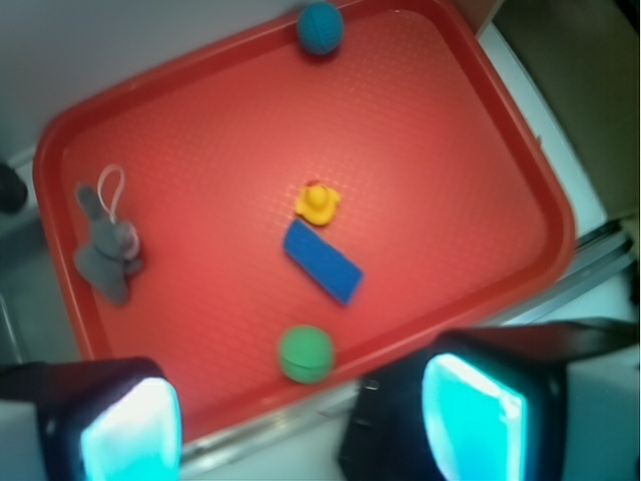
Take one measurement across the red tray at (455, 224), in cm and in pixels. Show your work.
Real size ~ 41.0 cm
Opposite edges: (66, 304), (517, 110)
Size in the image = sqrt((517 - 66)**2 + (304 - 110)**2) = 491 px
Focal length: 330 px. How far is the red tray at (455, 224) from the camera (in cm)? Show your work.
Distance from the camera = focal length * real size / size in the image = 330 * 41.0 / 491 = 27.6 cm
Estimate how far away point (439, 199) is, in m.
0.275
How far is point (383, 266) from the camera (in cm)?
26.9
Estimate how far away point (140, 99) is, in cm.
28.9
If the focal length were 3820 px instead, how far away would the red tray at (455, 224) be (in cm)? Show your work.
Distance from the camera = focal length * real size / size in the image = 3820 * 41.0 / 491 = 319.0 cm
